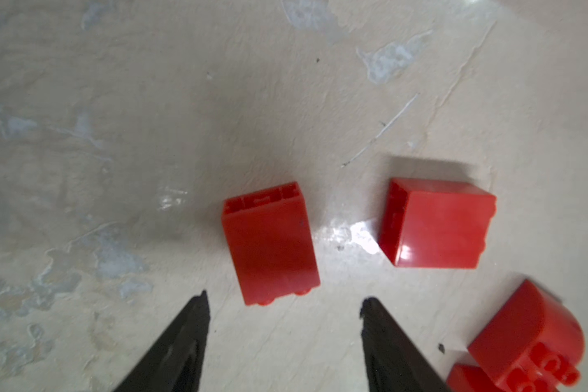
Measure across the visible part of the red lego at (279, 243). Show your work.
Physical span ≈ 3.1 cm
Opposite edges: (231, 256), (311, 235)
Span in the image = sqrt((311 - 231)^2 + (256 - 235)^2) = 83 px
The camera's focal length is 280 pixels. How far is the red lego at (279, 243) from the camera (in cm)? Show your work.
Depth = focal length * physical span / span in the image = 280 * 3.1 / 83 = 10.5 cm
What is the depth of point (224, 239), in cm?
11.9
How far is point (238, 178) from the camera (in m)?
0.113
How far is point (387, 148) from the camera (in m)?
0.117
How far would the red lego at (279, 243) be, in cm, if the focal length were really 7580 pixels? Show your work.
Depth = focal length * physical span / span in the image = 7580 * 3.1 / 83 = 283.1 cm
